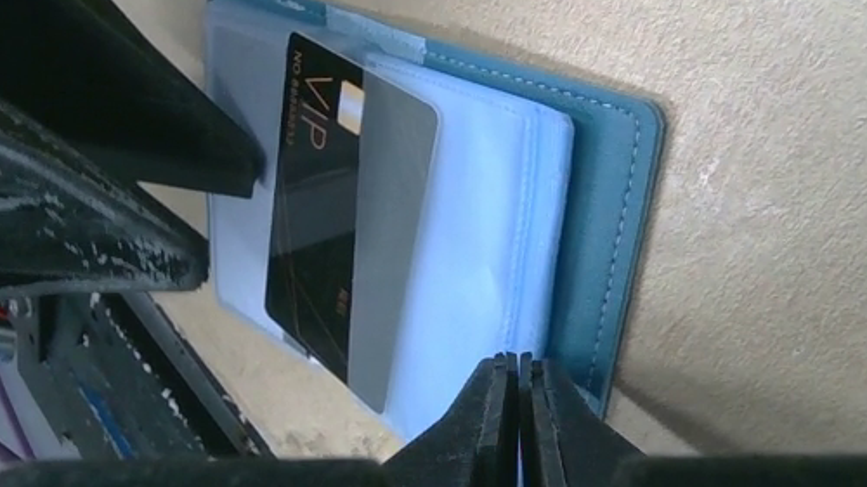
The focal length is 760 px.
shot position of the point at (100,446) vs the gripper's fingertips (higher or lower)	lower
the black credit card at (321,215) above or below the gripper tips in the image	above
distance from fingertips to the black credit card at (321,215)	77 millimetres
